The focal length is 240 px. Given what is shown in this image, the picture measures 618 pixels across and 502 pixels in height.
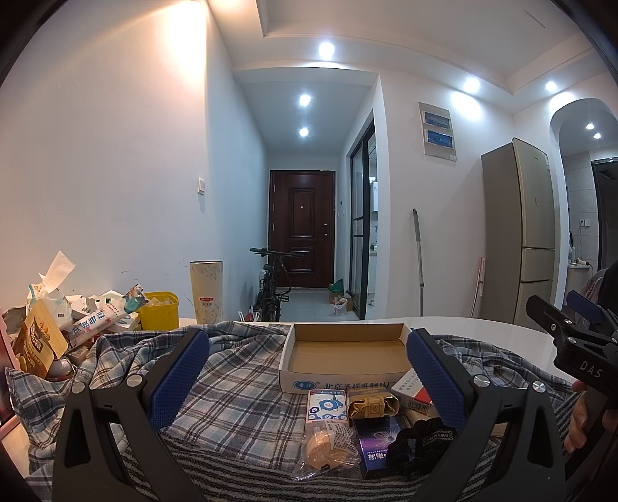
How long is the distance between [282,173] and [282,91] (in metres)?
2.26

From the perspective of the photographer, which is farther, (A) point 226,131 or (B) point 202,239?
(A) point 226,131

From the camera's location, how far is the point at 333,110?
7.723ft

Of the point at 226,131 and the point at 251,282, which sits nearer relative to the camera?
the point at 226,131

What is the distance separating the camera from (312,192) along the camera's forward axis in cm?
427.3

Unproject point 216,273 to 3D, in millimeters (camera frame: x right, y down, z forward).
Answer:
(-214, 30, 521)

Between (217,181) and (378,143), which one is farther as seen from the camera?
(378,143)

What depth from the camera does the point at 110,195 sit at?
0.56 meters

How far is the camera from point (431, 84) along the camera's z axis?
58.94 inches

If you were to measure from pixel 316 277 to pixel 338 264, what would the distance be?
0.54 metres

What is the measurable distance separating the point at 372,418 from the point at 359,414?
32 millimetres

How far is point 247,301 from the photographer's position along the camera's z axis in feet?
8.95

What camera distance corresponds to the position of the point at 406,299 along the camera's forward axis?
1.65 metres

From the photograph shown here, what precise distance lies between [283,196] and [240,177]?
2.05 m

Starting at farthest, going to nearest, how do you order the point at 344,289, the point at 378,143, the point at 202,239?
the point at 344,289
the point at 378,143
the point at 202,239

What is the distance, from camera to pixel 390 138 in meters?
1.55

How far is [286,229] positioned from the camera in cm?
431.6

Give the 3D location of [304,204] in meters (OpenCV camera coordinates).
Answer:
(-0.069, -1.026, 4.288)

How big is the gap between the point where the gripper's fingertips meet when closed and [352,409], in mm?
158

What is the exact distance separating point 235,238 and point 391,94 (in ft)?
6.37

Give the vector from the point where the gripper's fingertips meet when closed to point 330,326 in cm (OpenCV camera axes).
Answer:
(4.5, 10.2, 34.5)

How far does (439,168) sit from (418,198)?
0.35m

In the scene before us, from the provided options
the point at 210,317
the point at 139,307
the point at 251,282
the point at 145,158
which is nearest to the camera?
the point at 139,307

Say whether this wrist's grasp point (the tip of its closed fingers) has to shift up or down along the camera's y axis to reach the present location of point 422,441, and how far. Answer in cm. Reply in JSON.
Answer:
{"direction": "down", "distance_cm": 13.6}

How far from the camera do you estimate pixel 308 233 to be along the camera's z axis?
434.3cm

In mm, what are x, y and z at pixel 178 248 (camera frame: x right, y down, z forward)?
(-676, -65, 1100)

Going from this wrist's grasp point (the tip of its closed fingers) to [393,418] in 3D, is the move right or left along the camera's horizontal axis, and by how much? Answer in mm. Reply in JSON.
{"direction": "right", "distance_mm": 99}
